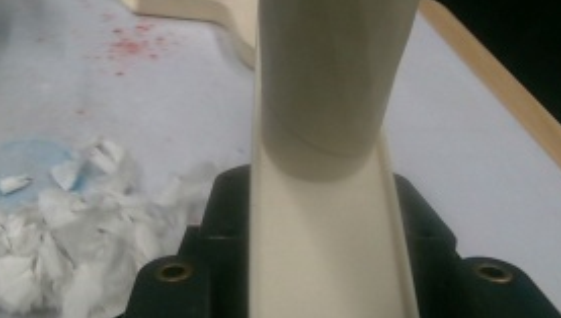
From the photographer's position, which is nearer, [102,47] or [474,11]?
[102,47]

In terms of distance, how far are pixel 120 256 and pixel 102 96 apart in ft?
0.390

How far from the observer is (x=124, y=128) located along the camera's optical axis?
260 mm

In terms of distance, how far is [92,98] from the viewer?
27.0cm

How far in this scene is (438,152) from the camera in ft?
1.103

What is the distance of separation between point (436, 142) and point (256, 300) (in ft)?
0.989

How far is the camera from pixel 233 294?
3.04 inches

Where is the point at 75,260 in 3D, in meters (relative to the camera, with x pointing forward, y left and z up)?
(0.187, 0.089, -0.044)

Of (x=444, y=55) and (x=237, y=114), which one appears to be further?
(x=444, y=55)

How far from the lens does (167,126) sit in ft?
0.894

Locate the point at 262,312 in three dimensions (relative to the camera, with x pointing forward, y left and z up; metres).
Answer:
(0.071, 0.003, -0.025)

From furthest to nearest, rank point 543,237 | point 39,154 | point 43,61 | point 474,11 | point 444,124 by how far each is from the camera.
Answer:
point 474,11 → point 444,124 → point 543,237 → point 43,61 → point 39,154

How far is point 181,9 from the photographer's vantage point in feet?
1.160

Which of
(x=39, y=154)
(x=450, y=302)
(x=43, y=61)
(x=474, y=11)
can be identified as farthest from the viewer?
(x=474, y=11)

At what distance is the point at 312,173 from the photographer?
90 mm

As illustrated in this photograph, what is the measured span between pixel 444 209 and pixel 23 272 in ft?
0.804

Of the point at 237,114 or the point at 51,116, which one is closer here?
the point at 51,116

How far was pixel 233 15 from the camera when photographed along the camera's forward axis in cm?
35.0

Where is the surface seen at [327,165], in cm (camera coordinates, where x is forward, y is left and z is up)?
(9.1, -1.0, -0.1)

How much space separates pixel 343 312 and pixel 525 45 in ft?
5.168

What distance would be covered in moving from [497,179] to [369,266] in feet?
0.972

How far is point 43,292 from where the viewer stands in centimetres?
16.9

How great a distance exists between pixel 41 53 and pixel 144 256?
16.8 cm
